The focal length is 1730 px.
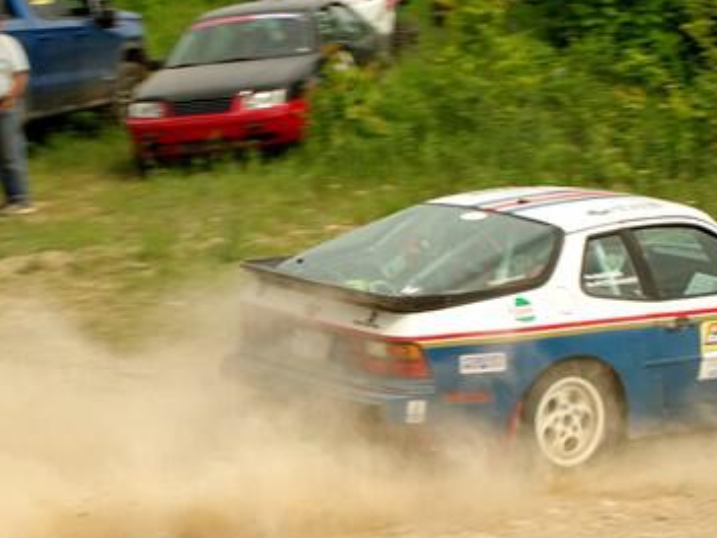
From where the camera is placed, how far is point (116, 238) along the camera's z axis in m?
14.4

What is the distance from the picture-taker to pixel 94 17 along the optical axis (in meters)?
17.9

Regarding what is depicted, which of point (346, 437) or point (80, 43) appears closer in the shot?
point (346, 437)

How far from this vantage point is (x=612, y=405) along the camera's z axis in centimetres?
898

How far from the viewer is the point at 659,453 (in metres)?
9.33

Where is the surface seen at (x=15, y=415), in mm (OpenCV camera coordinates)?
(-1898, 809, 9582)

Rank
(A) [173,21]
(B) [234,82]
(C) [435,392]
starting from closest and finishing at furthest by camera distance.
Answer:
(C) [435,392] → (B) [234,82] → (A) [173,21]

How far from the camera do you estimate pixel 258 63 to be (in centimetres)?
1735

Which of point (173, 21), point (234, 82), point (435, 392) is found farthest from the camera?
point (173, 21)

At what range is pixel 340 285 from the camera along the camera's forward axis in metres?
8.83

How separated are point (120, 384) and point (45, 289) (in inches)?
118

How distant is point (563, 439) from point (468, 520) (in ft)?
2.60

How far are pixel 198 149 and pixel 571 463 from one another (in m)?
8.48

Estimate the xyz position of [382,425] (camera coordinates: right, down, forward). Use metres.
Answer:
(0.12, 0.76, 8.39)

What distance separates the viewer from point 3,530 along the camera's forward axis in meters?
7.63

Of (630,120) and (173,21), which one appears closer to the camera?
(630,120)

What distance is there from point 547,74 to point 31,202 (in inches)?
221

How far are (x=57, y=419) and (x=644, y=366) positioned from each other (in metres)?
3.19

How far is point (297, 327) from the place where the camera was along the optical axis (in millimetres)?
8937

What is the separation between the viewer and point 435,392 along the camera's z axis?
27.5 ft

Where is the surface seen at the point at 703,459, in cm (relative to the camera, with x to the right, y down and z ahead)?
(186, 103, 930)

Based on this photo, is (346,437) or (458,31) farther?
(458,31)

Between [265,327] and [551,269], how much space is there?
5.06 ft
